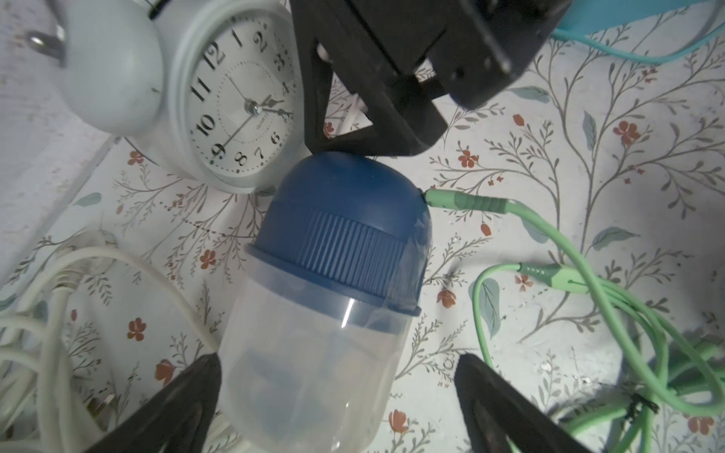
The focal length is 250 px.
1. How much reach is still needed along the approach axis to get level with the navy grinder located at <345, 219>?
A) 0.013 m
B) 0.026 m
B
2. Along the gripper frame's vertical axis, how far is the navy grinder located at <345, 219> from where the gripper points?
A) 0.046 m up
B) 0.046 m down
A
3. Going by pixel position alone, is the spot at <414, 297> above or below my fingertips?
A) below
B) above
B
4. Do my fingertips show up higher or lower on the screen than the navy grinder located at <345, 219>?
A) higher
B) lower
B
